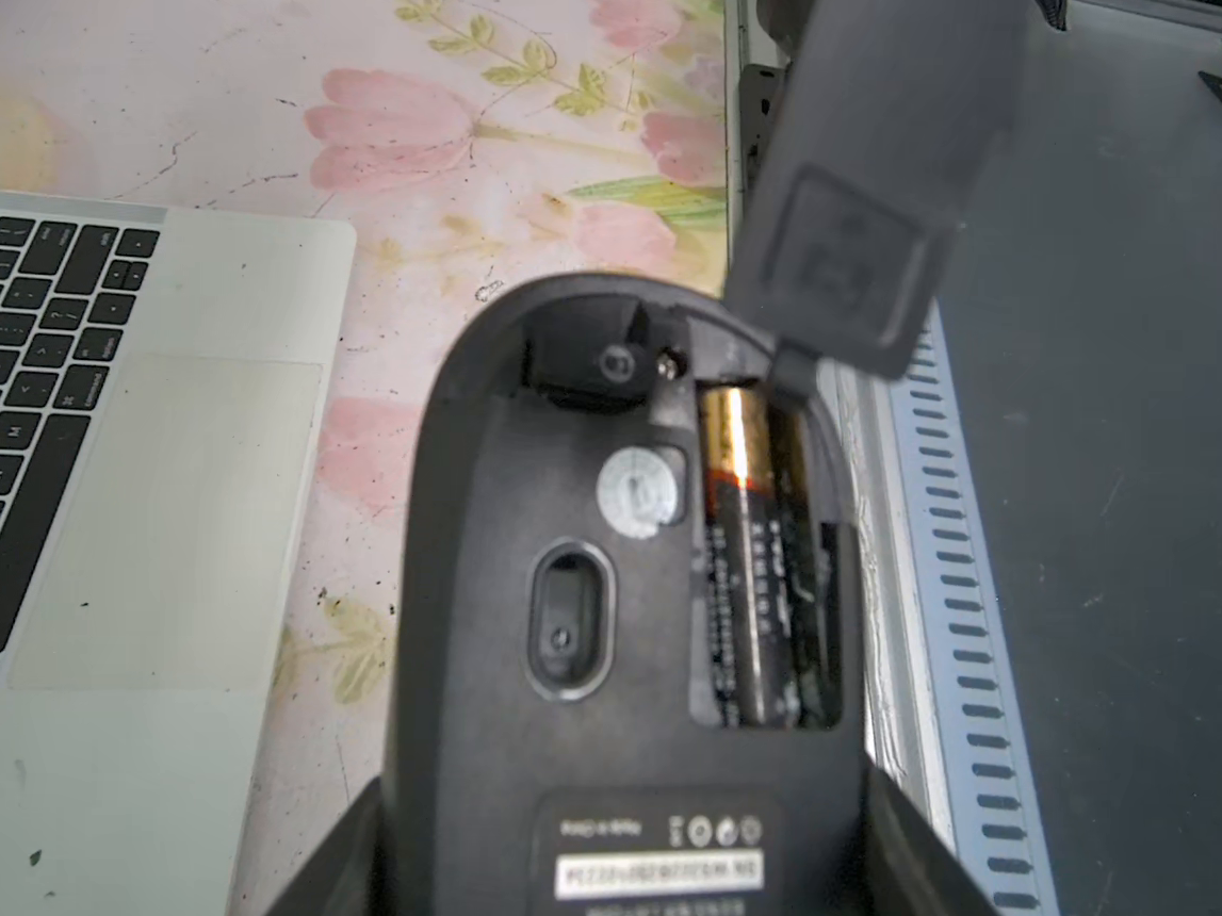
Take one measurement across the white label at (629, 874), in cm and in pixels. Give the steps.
Actual size ~ 2.3 cm
Edges: (555, 878), (763, 868)
Size in pixels = sqrt((763 - 555)**2 + (878 - 868)**2) = 208 px
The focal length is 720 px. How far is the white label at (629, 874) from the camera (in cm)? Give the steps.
Distance from the camera = focal length * actual size / size in pixels = 720 * 2.3 / 208 = 8.0 cm
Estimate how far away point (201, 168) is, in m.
0.395
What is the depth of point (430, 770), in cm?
7.1
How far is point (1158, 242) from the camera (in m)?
0.500
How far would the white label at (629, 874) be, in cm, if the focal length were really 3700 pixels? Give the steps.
Distance from the camera = focal length * actual size / size in pixels = 3700 * 2.3 / 208 = 40.9 cm
